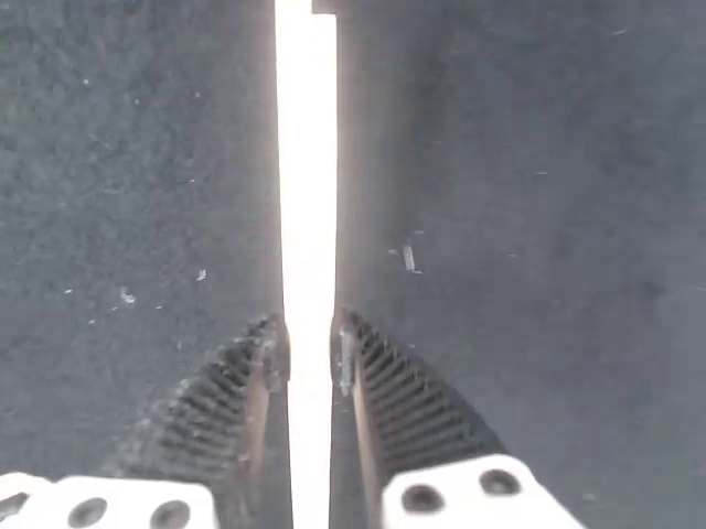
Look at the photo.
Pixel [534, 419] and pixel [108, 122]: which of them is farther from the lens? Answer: pixel [534, 419]
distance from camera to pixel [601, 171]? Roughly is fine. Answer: 17 cm
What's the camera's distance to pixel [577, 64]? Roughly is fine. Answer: 16 cm
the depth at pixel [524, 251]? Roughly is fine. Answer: 17 cm
